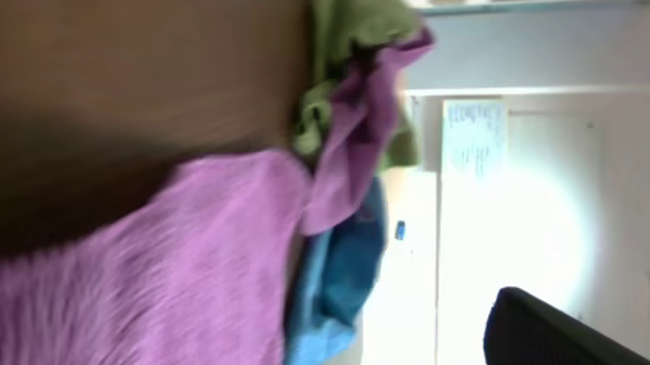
Is the purple cloth near (364, 96) positioned to the left or right of the gripper in this frame?
=> For the purple cloth near (364, 96), it's right.
If the end effector travels 0.2 m straight along where it's pointed, does it stop short of the blue cloth near (344, 251)? (Y/N)
=> Y
you're the gripper. is the lime-green cloth near (364, 17) less than 1 m from your fingertips? (Y/N)
=> Y
how much further forward from the jaw tips to the purple cloth near (364, 96)
Give it in metres.
=> Around 0.370 m to go.
what sideways move puts the gripper in line with the blue cloth near (344, 251)? Give it in metres.
=> 0.086 m right, approximately.
